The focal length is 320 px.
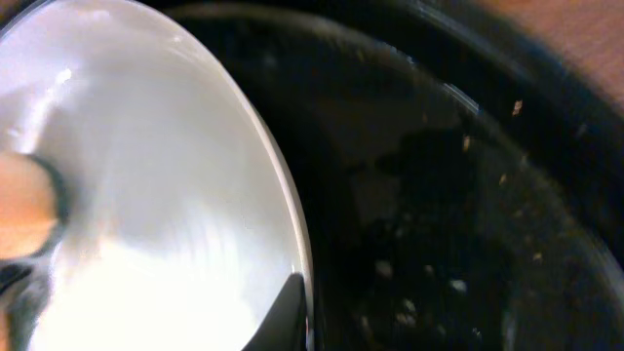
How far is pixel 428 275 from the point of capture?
0.101 meters

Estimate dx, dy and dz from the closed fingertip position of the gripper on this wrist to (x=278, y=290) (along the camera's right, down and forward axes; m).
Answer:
(-0.010, 0.005, 0.013)

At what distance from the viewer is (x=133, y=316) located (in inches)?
5.06

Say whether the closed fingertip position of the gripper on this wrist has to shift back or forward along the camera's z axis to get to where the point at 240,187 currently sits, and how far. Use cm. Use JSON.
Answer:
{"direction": "forward", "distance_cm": 1.8}

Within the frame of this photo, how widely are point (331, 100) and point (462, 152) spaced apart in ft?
0.147

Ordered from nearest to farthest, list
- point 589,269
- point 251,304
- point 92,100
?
1. point 589,269
2. point 251,304
3. point 92,100

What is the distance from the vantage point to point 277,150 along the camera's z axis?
0.358 ft

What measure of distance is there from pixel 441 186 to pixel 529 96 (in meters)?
0.034

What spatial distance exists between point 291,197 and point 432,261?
5.0 centimetres

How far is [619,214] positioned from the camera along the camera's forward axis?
0.078 metres

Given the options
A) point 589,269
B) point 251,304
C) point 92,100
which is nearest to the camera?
point 589,269

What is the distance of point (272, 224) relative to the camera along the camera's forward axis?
0.356 feet

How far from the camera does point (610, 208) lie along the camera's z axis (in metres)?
0.079

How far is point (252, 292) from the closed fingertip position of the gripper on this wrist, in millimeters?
27

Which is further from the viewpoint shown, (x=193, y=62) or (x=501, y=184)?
(x=193, y=62)

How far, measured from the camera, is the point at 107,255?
13.4cm

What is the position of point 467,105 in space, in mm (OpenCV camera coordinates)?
(47, -21, 94)

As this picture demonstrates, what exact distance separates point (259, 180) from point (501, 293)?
8.4 cm

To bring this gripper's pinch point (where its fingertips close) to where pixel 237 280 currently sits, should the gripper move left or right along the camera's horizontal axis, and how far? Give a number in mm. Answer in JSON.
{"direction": "left", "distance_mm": 26}

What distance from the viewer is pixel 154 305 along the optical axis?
0.411ft

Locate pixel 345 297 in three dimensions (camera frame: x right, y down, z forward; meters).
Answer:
(0.013, 0.043, 0.109)

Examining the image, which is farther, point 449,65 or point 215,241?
point 215,241

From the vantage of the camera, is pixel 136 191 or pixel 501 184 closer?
pixel 501 184

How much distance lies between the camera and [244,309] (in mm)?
112

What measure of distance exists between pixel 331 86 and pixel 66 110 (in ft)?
0.397

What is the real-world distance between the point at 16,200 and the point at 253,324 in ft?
0.397

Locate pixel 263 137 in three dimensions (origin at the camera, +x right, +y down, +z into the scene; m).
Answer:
(-0.016, -0.013, 0.109)
